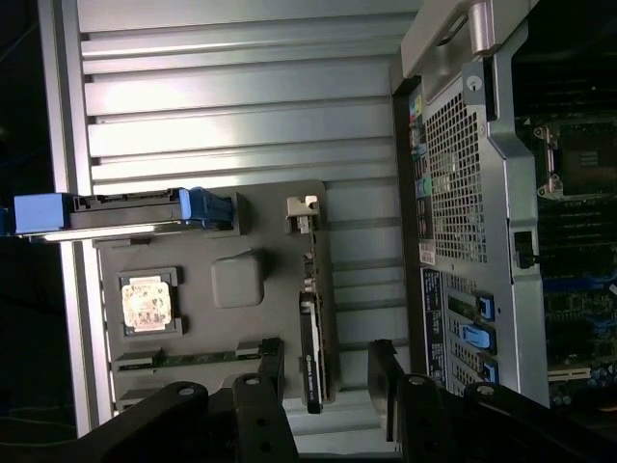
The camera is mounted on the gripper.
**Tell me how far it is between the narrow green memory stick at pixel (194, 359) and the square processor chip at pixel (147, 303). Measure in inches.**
Somewhere around 2.6 inches.

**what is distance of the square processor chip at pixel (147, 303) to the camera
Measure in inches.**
Looks like 13.5 inches.

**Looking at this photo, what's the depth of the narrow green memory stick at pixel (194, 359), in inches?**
Roughly 13.7 inches.

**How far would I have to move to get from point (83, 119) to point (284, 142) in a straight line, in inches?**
approx 7.7 inches

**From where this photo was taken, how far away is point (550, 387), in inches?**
Roughly 14.0 inches.

